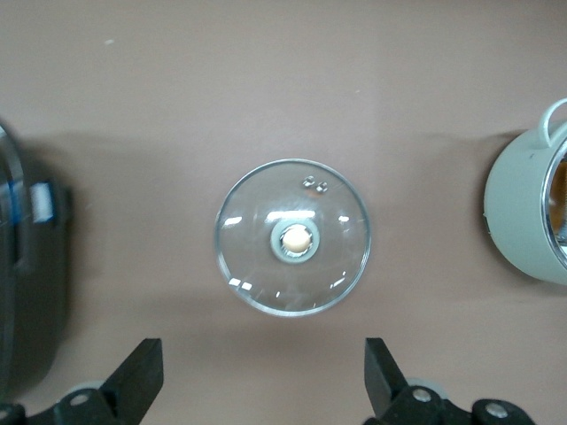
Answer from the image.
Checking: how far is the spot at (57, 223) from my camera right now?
about 43.9 cm

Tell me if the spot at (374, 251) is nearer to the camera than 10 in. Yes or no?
no

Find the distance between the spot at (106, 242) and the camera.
about 51.0 cm

